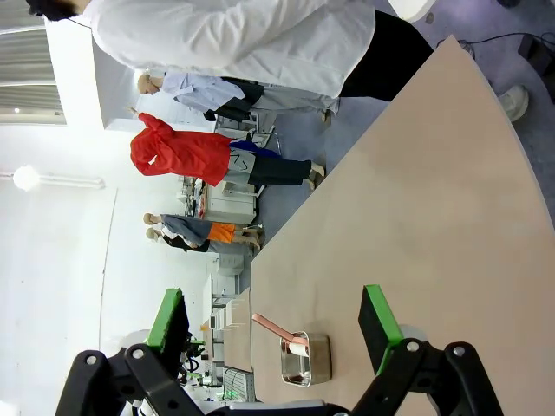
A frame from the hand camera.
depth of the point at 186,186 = 5.45m
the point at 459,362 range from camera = 0.08m
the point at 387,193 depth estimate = 0.52m
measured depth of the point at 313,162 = 2.67m
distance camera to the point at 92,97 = 3.08m
